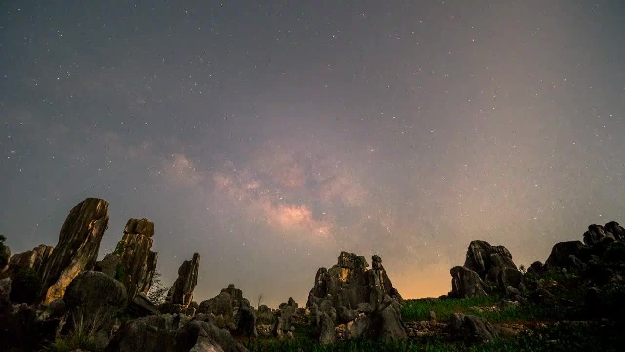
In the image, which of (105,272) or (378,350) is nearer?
(378,350)

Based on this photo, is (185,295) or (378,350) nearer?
(378,350)

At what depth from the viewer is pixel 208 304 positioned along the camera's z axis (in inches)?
1314

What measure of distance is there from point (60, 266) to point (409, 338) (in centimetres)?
3941

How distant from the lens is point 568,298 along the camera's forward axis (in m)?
22.6

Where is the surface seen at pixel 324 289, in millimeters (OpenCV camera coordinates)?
(2559, 24281, 55281)

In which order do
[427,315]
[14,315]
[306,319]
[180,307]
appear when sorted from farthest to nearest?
[180,307]
[306,319]
[427,315]
[14,315]

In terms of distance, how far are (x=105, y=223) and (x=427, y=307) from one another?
43.0 meters

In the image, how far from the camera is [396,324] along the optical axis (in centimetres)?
1502

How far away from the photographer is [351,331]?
17.6 meters

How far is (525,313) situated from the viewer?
66.7 ft

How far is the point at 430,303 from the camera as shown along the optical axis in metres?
30.2

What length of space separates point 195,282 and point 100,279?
45.8m

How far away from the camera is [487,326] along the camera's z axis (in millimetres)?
14070

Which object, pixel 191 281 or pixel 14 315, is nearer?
pixel 14 315

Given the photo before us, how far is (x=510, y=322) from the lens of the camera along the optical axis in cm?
1827

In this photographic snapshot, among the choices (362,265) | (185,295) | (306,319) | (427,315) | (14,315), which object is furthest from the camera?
(362,265)

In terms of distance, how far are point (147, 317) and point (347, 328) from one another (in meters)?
13.7

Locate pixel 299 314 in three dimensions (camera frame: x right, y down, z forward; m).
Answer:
(-1.92, 20.45, 38.31)

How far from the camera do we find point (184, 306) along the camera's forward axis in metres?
45.9

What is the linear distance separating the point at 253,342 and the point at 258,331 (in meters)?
8.78

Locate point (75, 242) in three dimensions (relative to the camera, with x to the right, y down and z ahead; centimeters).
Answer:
(-3050, 857, 3325)

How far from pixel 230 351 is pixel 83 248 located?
37.1 meters
